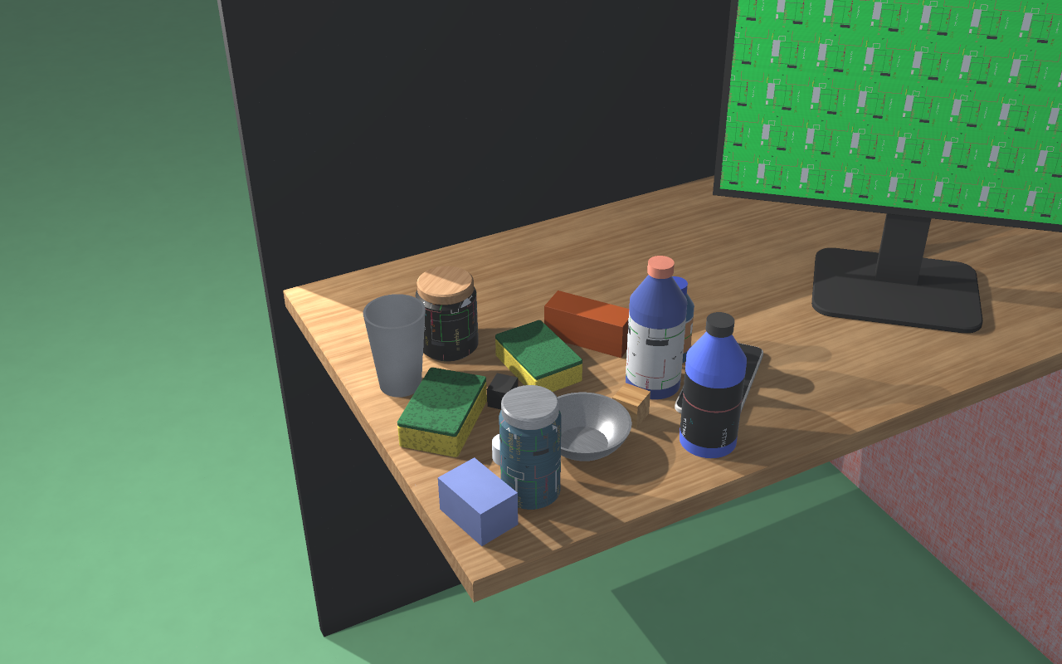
Prompt: From this vantage point, how far off is the point at (454, 429)? A rough figure will do. Tell me briefly.
Response: Estimated at 1.3 m.

Prompt: distance camera the monitor at (896, 134)
A rough figure will do. Tell me briefly.
Response: Around 1.5 m.

Prompt: Nearer to camera: the point at (119, 65), or the point at (510, 509)? Tell me briefly.
Response: The point at (510, 509).

Prompt: Next, the distance between the jar at (531, 445) and the monitor at (896, 134). A rough figure will do. Answer in a sentence.
Response: I'd say 0.7 m.

